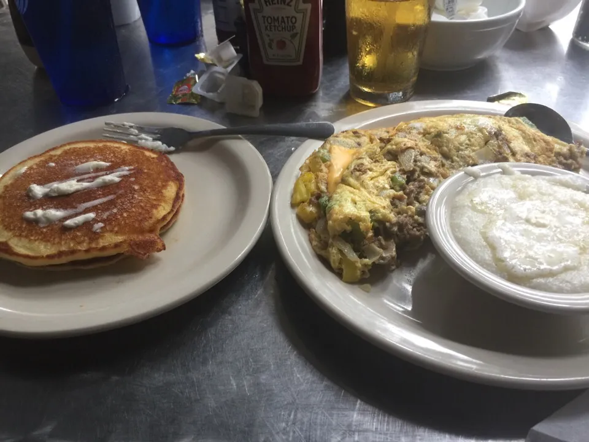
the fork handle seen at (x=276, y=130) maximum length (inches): 5
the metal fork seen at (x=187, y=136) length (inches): 8
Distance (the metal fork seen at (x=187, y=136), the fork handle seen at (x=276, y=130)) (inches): 3
